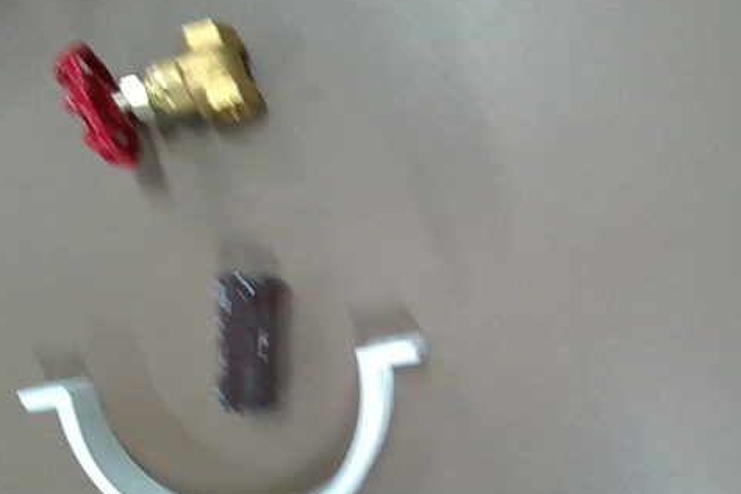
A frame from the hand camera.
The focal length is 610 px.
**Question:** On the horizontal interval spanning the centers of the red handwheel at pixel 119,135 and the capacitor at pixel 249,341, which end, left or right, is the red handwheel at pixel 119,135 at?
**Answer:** Left.

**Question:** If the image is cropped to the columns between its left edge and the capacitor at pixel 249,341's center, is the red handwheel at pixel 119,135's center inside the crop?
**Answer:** Yes.

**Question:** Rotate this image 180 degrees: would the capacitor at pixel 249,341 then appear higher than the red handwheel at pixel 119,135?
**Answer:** Yes.

